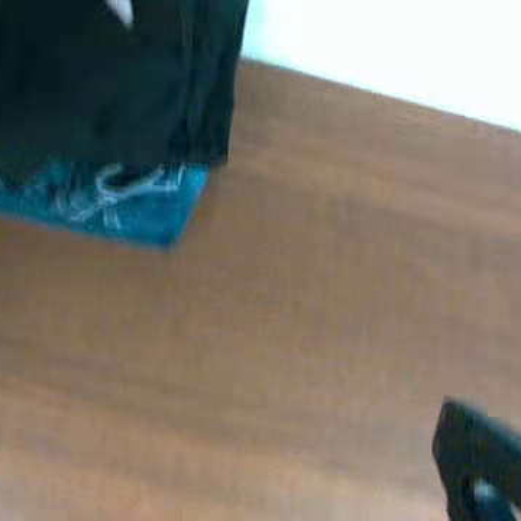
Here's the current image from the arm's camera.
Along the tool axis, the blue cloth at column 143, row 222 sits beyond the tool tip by 0.35 m.
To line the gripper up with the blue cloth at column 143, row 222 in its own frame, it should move 0.06 m to the left and 0.09 m down.
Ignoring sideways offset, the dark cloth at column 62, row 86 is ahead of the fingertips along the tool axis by 0.30 m.
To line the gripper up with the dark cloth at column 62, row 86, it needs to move 0.11 m to the left.
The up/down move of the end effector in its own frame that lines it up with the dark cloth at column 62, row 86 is 0.04 m up.
